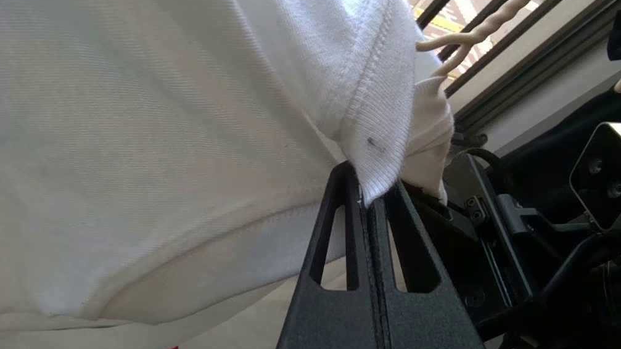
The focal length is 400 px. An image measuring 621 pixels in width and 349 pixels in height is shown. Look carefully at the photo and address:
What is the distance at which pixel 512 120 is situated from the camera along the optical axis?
4.112ft

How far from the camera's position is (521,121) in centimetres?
123.0

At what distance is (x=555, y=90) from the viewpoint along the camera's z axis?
3.718 feet

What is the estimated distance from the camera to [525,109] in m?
1.215
